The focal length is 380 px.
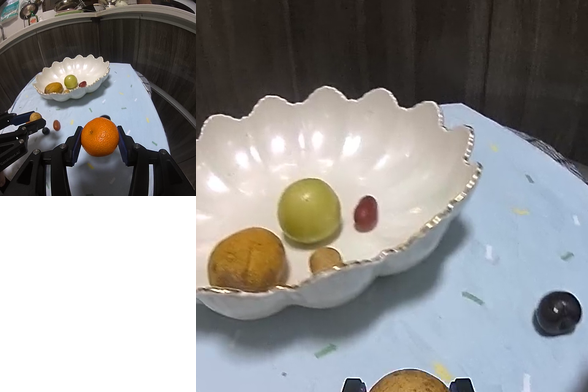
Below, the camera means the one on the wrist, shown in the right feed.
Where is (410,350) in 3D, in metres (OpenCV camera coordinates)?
(0.011, 0.090, 0.208)

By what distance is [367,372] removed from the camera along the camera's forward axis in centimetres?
19.7

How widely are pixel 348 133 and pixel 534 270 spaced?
0.227m

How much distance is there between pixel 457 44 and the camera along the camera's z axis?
1.657 feet

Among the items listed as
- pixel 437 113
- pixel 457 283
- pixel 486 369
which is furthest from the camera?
pixel 437 113

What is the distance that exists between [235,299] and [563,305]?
185 millimetres

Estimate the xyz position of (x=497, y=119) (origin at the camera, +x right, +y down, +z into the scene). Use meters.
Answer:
(0.149, -0.117, 0.530)

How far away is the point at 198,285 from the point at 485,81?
0.444 m

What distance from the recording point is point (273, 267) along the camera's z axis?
8.86 inches

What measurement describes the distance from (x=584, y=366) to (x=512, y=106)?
15.55 inches

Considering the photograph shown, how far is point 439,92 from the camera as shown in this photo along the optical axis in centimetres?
56.2

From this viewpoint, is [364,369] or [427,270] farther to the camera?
[427,270]

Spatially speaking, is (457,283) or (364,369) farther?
(457,283)

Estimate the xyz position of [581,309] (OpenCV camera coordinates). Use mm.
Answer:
(117, 64, 205)

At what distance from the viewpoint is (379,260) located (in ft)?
0.632

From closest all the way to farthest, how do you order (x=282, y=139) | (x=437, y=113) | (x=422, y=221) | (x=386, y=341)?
(x=386, y=341) → (x=422, y=221) → (x=437, y=113) → (x=282, y=139)

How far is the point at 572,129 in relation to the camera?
0.469 m

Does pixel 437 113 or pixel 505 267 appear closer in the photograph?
pixel 505 267

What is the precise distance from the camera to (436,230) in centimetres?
20.6

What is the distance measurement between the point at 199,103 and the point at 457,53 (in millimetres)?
402

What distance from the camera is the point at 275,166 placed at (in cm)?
37.2

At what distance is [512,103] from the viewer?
0.503 m

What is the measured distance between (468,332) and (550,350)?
0.053m
